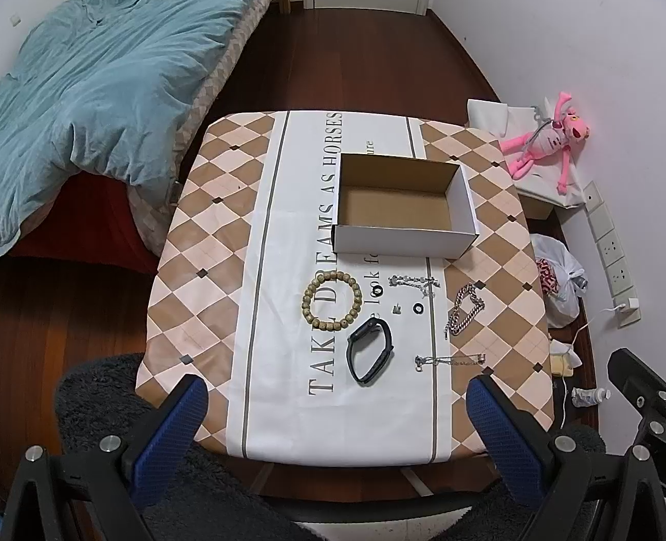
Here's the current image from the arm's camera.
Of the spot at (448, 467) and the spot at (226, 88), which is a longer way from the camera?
the spot at (226, 88)
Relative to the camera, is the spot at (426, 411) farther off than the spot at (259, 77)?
no
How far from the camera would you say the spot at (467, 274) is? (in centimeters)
41.4 cm
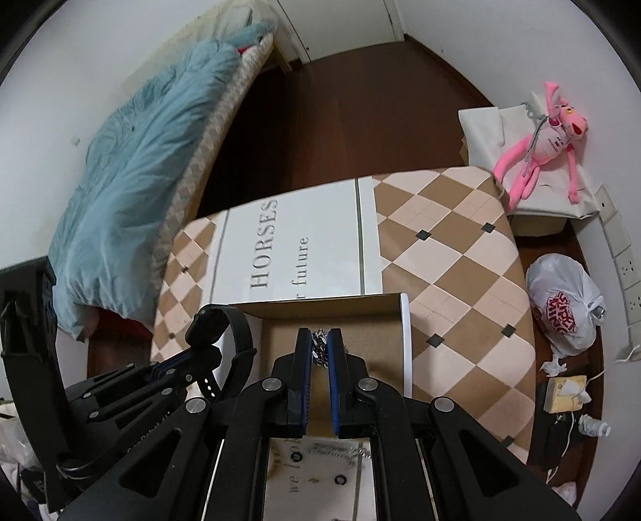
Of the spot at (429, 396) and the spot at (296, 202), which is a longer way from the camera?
the spot at (296, 202)
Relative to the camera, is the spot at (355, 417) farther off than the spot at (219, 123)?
no
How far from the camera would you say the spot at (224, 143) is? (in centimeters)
138.9 cm
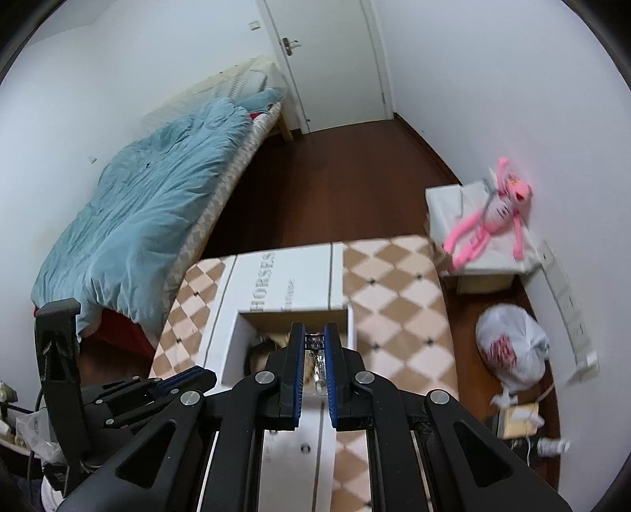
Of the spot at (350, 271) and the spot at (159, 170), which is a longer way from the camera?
the spot at (159, 170)
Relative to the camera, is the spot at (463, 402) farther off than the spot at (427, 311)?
yes
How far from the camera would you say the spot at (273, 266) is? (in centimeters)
50.3 cm
